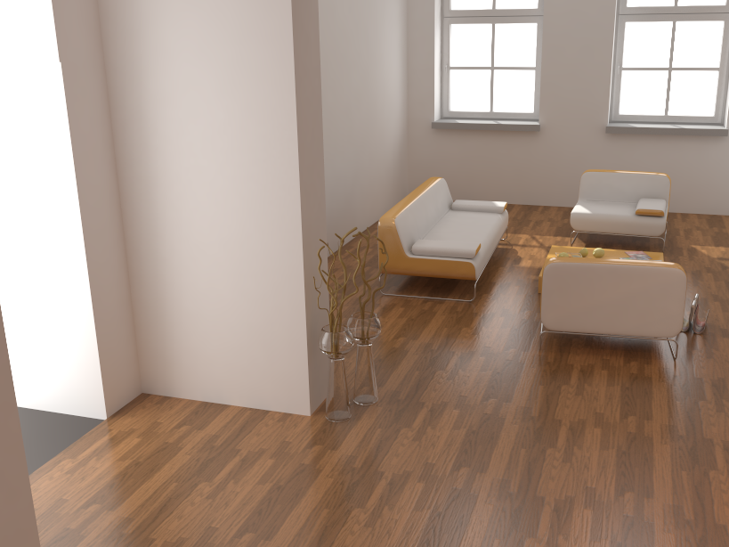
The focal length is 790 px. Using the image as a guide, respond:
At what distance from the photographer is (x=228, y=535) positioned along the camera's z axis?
3520 millimetres

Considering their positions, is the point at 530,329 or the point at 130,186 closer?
the point at 130,186

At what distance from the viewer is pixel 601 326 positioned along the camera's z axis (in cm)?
520

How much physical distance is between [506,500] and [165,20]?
9.75 ft

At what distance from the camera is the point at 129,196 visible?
14.9 feet

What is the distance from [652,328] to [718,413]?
0.80 metres

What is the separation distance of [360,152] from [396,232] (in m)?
2.22

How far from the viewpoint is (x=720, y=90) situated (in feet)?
29.5

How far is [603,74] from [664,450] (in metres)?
6.05

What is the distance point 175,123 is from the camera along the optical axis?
170 inches

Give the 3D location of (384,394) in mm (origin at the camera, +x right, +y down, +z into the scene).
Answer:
(120, 736, 4822)

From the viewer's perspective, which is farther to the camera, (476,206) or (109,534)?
(476,206)

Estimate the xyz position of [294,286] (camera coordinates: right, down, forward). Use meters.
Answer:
(-0.39, 0.07, 4.36)

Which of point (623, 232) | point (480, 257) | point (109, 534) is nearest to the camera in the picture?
point (109, 534)

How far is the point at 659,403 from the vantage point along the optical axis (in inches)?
181

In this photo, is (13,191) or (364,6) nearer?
(13,191)

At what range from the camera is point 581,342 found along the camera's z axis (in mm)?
5521

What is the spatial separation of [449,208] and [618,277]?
3085 millimetres

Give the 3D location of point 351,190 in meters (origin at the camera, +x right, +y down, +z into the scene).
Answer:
(-0.14, -0.87, 8.21)

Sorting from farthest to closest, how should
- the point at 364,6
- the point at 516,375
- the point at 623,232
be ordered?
the point at 364,6
the point at 623,232
the point at 516,375

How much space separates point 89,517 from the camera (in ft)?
12.1

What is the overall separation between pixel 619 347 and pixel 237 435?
2.70m

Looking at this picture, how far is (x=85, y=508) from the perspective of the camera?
3.76 meters
